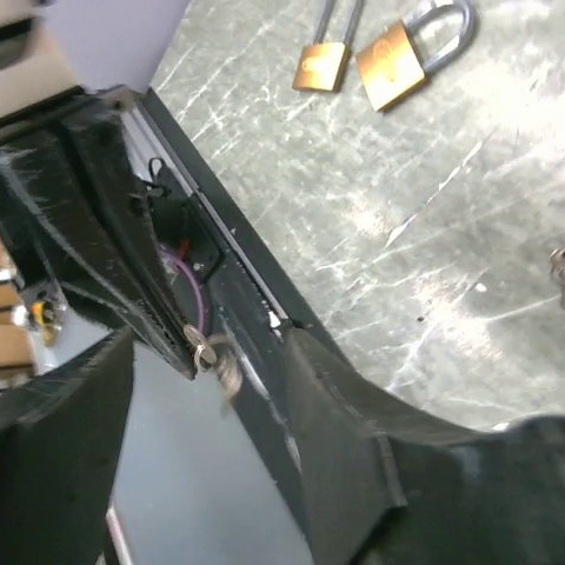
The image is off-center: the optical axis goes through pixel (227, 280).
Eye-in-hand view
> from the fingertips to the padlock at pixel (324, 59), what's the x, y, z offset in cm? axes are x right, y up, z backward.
[10.8, 24.9, -33.3]
